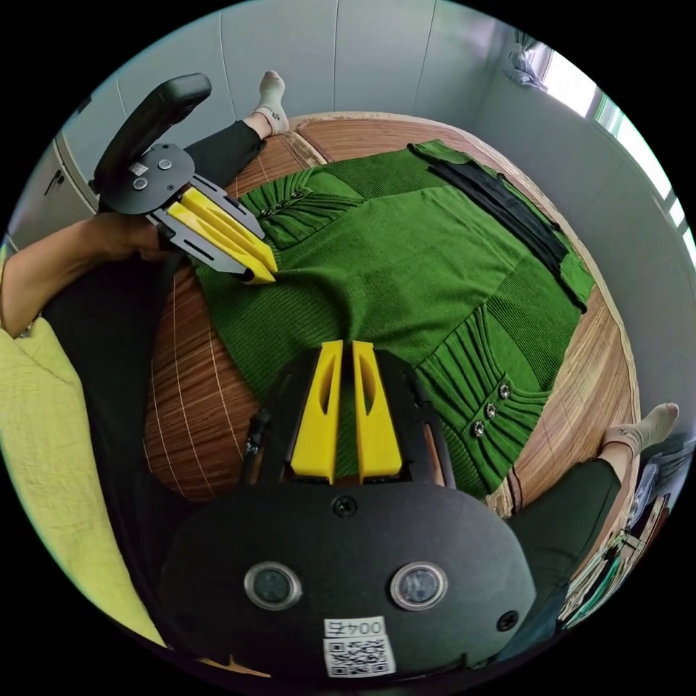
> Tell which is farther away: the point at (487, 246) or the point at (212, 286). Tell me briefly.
The point at (487, 246) lies farther out.
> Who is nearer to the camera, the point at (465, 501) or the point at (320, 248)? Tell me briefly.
It's the point at (465, 501).
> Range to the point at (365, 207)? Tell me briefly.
It's roughly 22.8 cm from the lens.
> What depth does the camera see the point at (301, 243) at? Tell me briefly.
Estimated at 21.0 cm.
